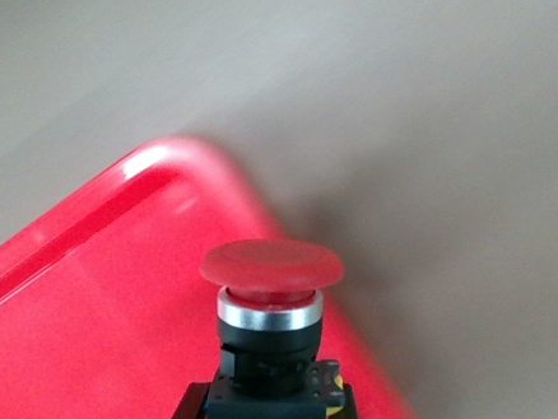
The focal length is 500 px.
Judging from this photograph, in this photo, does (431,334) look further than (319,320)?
Yes

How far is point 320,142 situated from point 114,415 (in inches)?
8.64

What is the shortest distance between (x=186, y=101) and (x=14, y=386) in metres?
0.212

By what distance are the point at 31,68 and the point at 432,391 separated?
312 millimetres

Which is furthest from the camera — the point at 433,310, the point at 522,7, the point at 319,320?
the point at 433,310

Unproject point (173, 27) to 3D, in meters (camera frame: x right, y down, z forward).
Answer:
(-0.057, -0.099, 0.274)

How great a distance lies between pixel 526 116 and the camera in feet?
0.931

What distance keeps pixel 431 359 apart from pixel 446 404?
35mm

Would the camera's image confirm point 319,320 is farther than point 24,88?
No

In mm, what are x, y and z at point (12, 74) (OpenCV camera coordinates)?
(-147, -74, 278)

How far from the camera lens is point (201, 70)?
0.913 feet

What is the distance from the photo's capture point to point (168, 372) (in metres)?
0.313

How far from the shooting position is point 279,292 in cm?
12.7

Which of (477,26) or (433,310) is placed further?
(433,310)

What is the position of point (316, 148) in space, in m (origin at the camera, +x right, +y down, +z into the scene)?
(0.022, -0.035, 0.287)

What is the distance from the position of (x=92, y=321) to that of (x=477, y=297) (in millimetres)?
241

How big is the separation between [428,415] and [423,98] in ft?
0.676

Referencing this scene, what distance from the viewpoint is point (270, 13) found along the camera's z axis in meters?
0.273

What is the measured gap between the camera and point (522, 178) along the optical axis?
0.954 ft

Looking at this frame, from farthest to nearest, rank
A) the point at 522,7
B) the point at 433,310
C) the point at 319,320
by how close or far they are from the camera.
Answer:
the point at 433,310 > the point at 522,7 > the point at 319,320

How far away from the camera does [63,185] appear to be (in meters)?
0.290

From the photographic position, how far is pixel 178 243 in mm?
297

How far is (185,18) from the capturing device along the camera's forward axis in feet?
0.896
